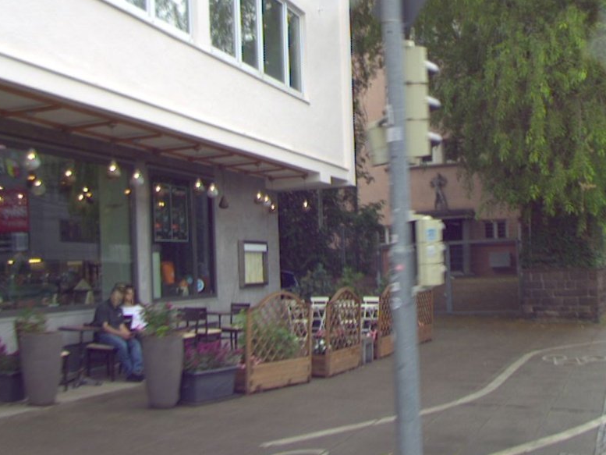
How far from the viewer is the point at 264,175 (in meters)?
16.7

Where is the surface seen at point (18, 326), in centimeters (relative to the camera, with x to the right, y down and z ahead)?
(-317, 107, 857)

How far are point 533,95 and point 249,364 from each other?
408 inches

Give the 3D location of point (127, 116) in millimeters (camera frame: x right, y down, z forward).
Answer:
(-2274, -1378, 10076)

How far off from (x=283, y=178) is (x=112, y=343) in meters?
7.17

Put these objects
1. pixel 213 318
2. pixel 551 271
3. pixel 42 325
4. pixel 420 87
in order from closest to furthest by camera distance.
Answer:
pixel 420 87, pixel 42 325, pixel 213 318, pixel 551 271

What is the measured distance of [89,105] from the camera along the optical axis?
368 inches

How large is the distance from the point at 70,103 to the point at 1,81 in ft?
3.63

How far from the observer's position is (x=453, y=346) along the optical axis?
14263 millimetres

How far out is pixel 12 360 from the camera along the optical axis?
8542 mm

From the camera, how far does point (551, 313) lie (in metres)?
19.9

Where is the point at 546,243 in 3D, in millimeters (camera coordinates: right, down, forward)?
(6289, 406, 20062)

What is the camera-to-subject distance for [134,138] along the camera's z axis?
11.1 metres

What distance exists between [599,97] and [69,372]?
488 inches

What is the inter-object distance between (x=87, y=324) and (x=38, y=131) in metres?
2.52

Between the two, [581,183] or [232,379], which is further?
[581,183]

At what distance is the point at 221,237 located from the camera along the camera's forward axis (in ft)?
48.5

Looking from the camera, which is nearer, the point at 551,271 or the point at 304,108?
the point at 304,108

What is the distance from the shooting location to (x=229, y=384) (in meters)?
8.91

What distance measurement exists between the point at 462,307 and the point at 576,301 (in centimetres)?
446

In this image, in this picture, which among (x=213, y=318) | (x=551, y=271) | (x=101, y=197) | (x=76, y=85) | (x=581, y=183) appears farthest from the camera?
(x=551, y=271)

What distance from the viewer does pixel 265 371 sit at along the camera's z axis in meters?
9.46

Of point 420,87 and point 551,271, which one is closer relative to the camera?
point 420,87
